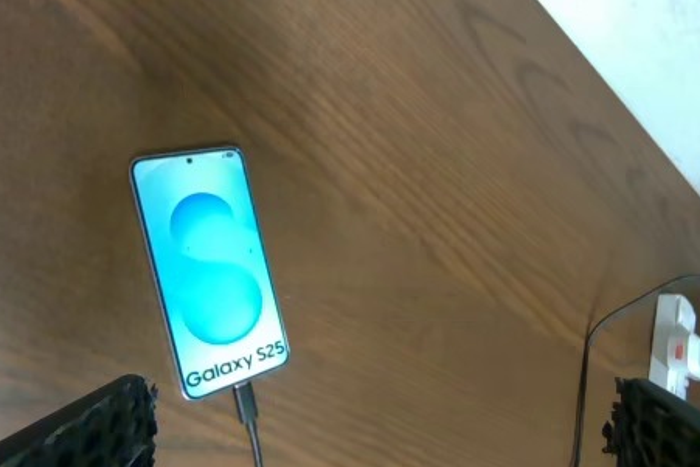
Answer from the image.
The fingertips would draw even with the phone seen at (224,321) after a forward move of 18 cm.
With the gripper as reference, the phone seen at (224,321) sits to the left.
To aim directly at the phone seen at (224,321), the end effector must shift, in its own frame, down.
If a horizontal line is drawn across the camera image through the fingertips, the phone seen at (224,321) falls above it.
